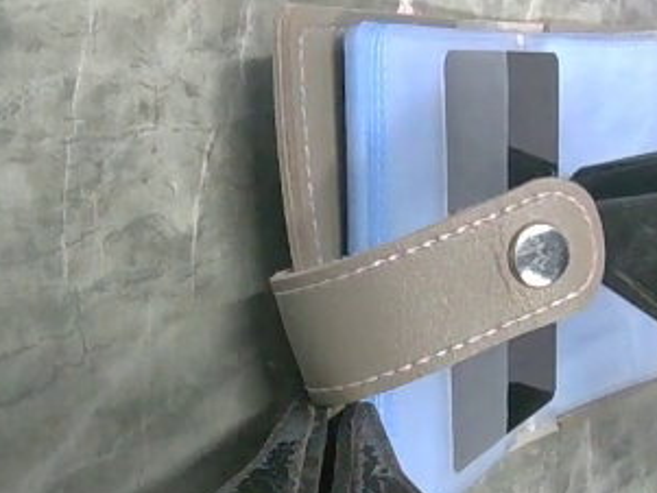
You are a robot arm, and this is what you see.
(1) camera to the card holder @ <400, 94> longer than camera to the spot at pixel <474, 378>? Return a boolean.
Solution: False
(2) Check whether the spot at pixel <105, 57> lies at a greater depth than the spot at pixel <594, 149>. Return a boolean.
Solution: False
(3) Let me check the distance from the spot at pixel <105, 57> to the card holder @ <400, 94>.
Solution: 0.048 metres
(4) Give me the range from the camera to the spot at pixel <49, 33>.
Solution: 0.126 metres
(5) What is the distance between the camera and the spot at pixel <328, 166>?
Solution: 0.148 metres
